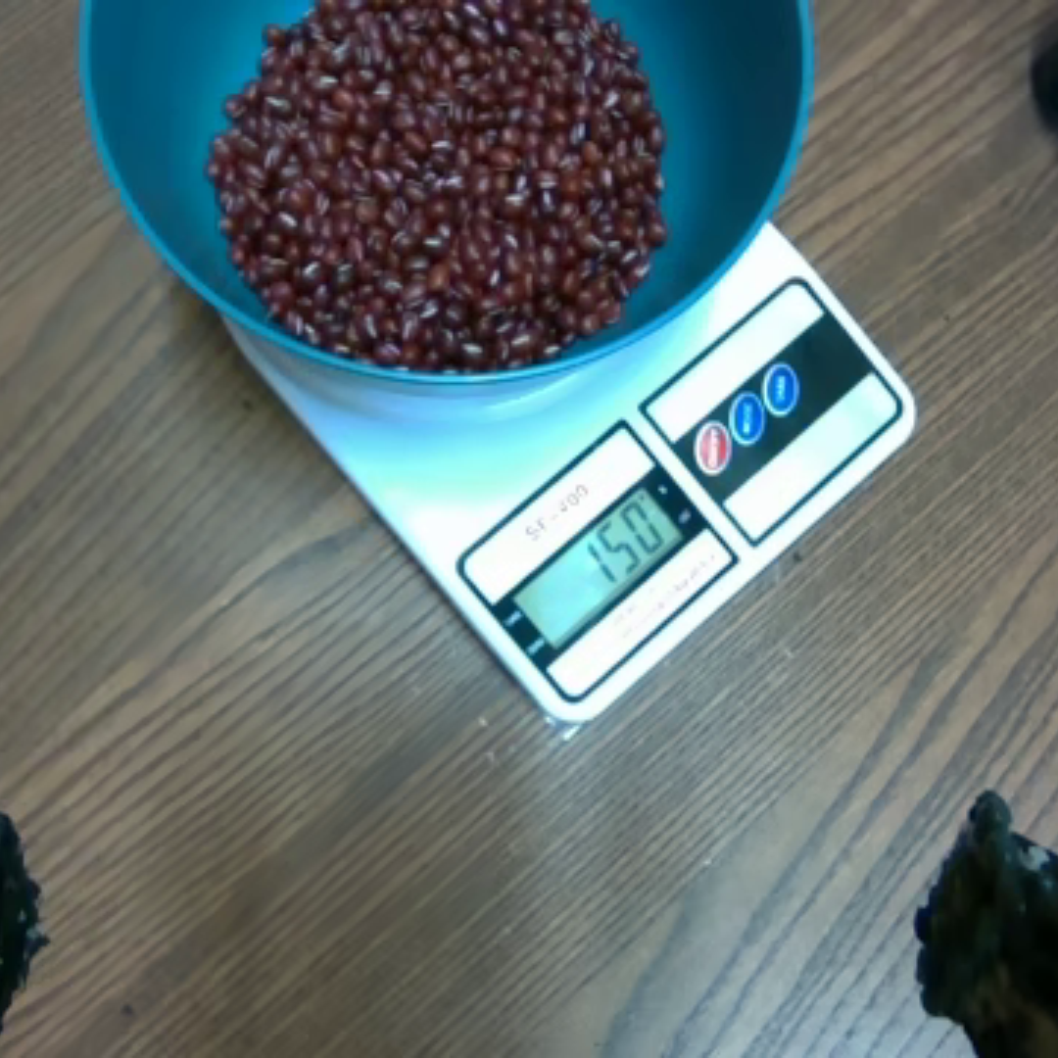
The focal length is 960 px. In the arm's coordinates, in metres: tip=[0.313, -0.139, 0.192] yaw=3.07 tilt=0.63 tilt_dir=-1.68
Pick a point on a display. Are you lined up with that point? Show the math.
Display: pixel (603, 562)
Going straight down, the gripper lands at: (476, 758)
Error right in the image ≈ 0.037 m
Error up in the image ≈ 0.058 m
Image right, in the arm's axes = (cos(yaw), sin(yaw)) = (cos(3.07), sin(3.07)) = (-0.997, 0.072)
Image up, in the arm's axes = (-sin(yaw), cos(yaw)) = (-0.072, -0.997)
Move = error right × image right + error up × image up = 0.037 × (-0.997, 0.072) + 0.058 × (-0.072, -0.997) = (-0.041, -0.055) m
Target = tip + move = (0.313, -0.139) + (-0.041, -0.055) = (0.272, -0.194) m
Distance to move = √((-0.041)² + (-0.055)²) = 0.069 m
Lined up (within 0.02 m)? 0.069 ≥ 0.02, so no
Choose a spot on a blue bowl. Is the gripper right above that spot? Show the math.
Blue bowl: pixel (166, 48)
Going straight down, the gripper lands at: (476, 758)
Error right in the image ≈ -0.082 m
Error up in the image ≈ 0.179 m
Image right, in the arm's axes = (cos(yaw), sin(yaw)) = (cos(3.07), sin(3.07)) = (-0.997, 0.072)
Image up, in the arm's axes = (-sin(yaw), cos(yaw)) = (-0.072, -0.997)
Move = error right × image right + error up × image up = -0.082 × (-0.997, 0.072) + 0.179 × (-0.072, -0.997) = (0.069, -0.184) m
Target = tip + move = (0.313, -0.139) + (0.069, -0.184) = (0.382, -0.323) m
Distance to move = √(0.069² + (-0.184)²) = 0.197 m
Lined up (within 0.02 m)? 0.197 ≥ 0.02, so no
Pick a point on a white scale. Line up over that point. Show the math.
White scale: pixel (592, 495)
Going straight down, the gripper lands at: (476, 758)
Error right in the image ≈ 0.033 m
Error up in the image ≈ 0.078 m
Image right, in the arm's axes = (cos(yaw), sin(yaw)) = (cos(3.07), sin(3.07)) = (-0.997, 0.072)
Image up, in the arm's axes = (-sin(yaw), cos(yaw)) = (-0.072, -0.997)
Move = error right × image right + error up × image up = 0.033 × (-0.997, 0.072) + 0.078 × (-0.072, -0.997) = (-0.039, -0.075) m
Target = tip + move = (0.313, -0.139) + (-0.039, -0.075) = (0.274, -0.214) m
Distance to move = √((-0.039)² + (-0.075)²) = 0.085 m
Lined up already (within 0.02 m)? 0.085 ≥ 0.02, so no
